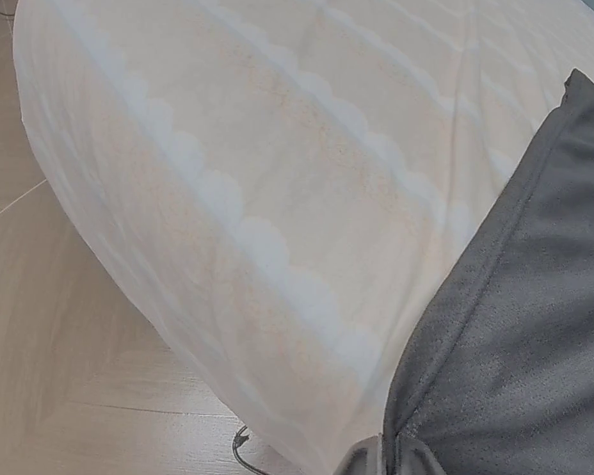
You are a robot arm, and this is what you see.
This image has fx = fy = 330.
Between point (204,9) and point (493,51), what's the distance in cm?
about 24.1cm
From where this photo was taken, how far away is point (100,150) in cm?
about 17.1cm
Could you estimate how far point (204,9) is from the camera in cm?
about 20.0cm
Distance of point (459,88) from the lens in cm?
about 19.8cm
